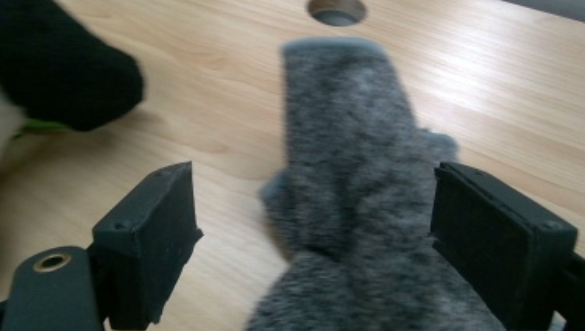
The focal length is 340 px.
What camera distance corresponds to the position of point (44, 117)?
0.520ft

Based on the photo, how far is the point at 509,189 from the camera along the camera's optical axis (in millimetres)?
79

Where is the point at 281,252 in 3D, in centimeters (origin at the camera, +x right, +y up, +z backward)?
(-0.5, -4.1, -16.2)

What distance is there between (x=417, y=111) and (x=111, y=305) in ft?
0.651

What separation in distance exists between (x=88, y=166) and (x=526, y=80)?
286 millimetres

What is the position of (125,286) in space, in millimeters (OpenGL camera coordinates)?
(-33, -24, -66)

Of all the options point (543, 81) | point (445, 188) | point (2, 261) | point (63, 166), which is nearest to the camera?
point (445, 188)

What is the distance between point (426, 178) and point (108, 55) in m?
0.155

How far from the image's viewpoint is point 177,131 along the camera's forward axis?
199mm

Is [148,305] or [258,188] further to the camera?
[258,188]

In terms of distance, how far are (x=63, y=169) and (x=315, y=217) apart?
141 millimetres

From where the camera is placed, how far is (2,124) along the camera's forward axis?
143 millimetres

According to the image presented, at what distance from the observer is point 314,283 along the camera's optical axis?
0.144 m

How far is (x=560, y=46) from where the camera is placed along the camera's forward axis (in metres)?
0.259

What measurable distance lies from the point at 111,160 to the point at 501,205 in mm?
185

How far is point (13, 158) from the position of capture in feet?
0.607

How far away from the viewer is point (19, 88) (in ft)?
0.455

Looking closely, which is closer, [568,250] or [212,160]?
[568,250]

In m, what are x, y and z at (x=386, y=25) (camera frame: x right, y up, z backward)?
(0.073, 0.110, -0.266)

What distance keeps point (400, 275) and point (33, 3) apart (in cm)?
18.1

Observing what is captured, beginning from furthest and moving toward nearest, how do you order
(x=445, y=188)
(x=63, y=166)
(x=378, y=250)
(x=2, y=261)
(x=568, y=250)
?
1. (x=63, y=166)
2. (x=2, y=261)
3. (x=378, y=250)
4. (x=445, y=188)
5. (x=568, y=250)

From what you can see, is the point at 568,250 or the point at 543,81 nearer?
the point at 568,250

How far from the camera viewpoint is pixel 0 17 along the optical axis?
0.126 metres
